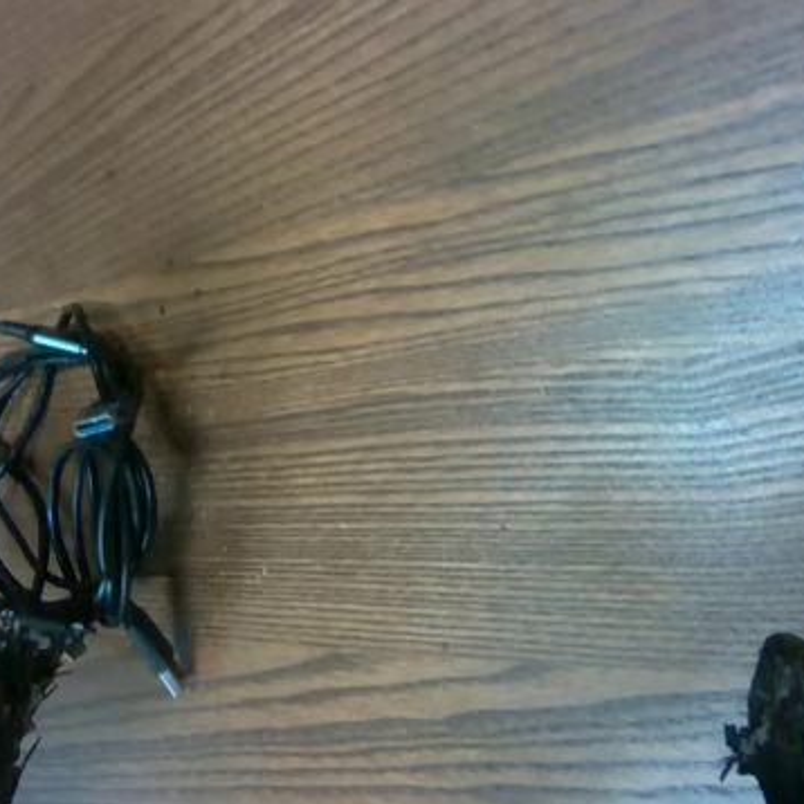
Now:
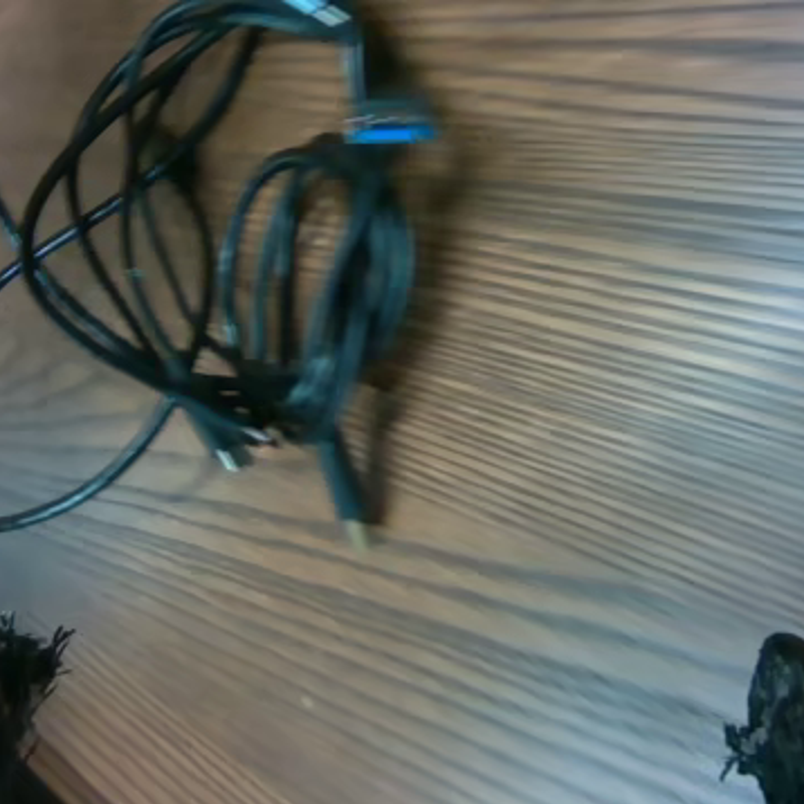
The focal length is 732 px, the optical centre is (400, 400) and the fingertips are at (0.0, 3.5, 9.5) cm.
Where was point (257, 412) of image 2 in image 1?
[85, 614]
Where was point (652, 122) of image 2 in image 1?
[272, 374]
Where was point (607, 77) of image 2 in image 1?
[247, 354]
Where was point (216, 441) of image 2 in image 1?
[58, 643]
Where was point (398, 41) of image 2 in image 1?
[133, 356]
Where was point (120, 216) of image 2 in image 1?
out of view
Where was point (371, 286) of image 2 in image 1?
[133, 512]
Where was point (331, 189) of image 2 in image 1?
[102, 456]
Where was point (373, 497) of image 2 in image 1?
[182, 655]
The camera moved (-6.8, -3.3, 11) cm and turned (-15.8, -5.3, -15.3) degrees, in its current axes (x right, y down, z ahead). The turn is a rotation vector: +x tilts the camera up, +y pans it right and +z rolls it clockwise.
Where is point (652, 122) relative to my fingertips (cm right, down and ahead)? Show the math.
In image 1: (272, 374)
Lens distortion: small
Corrected for the turn = (272, 374) rotated by (15.8, 5.3, 15.3) degrees = (375, 142)
Parallax in x = 375 - 652 = -277 px
Pixels from centre = 375 - 400 = -25 px
Depth = (focal length * move right - pixels from centre * move ahead) / parallax = (732 * (-6.8) - (-25) * 11) / (-277) = (-4977.6 - (-275)) / (-277) = -4702.6 / (-277) = 17.0 cm
Right of the camera = (x - centre x) * depth / focal length = (652 - 400) * 17.0 / 732 = 5.9 cm
Down from the camera = (y - centre y) * depth / focal length = (122 - 400) * 17.0 / 732 = -6.5 cm
Offset = (right, down, depth) - fingertips = (5.9, -6.5, 17.0) - (0.0, 3.5, 9.5) = (5.9, -10.0, 7.5) cm
Between the fingers? no
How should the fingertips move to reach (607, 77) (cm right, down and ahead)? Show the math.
In image 1: (247, 354)
Lens distortion: small
Corrected for the turn = (247, 354) rotated by (15.8, 5.3, 15.3) degrees = (355, 114)
Parallax in x = 355 - 607 = -252 px
Pixels from centre = 355 - 400 = -45 px
Depth = (focal length * move right - pixels from centre * move ahead) / parallax = (732 * (-6.8) - (-45) * 11) / (-252) = (-4977.6 - (-495)) / (-252) = -4482.6 / (-252) = 17.8 cm
Right of the camera = (x - centre x) * depth / focal length = (607 - 400) * 17.8 / 732 = 5.0 cm
Down from the camera = (y - centre y) * depth / focal length = (77 - 400) * 17.8 / 732 = -7.9 cm
Offset = (right, down, depth) - fingertips = (5.0, -7.9, 17.8) - (0.0, 3.5, 9.5) = (5.0, -11.4, 8.3) cm
Between the fingers? no
